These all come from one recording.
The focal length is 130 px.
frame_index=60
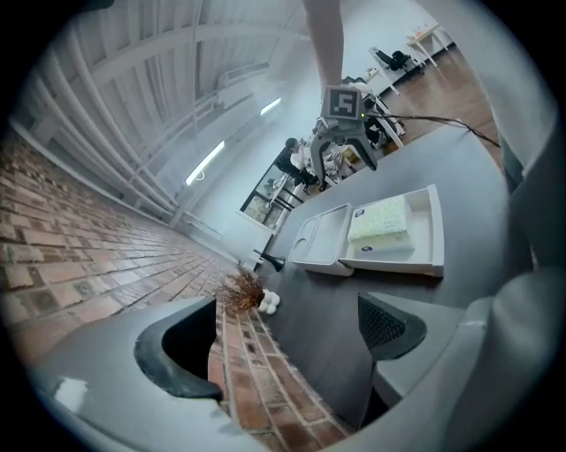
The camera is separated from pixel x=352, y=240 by 0.29 meters.
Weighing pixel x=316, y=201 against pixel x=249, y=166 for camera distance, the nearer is pixel x=316, y=201.
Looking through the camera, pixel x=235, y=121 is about 2.87 meters away.
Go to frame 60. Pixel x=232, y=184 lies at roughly 3.81 meters from the camera.
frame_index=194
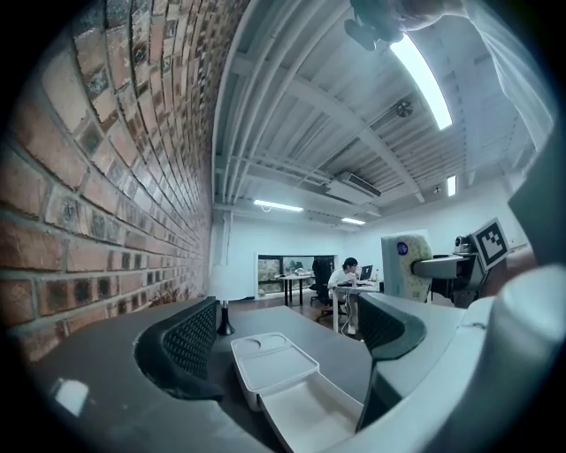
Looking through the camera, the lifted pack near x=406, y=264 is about 0.18 meters away.
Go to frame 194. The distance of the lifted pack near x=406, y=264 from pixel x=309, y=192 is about 2.91 meters.
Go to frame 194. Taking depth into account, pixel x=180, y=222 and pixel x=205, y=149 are 0.80 meters apart.
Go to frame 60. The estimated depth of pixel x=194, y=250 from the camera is 1.66 meters.
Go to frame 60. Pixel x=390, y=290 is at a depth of 0.22 meters.
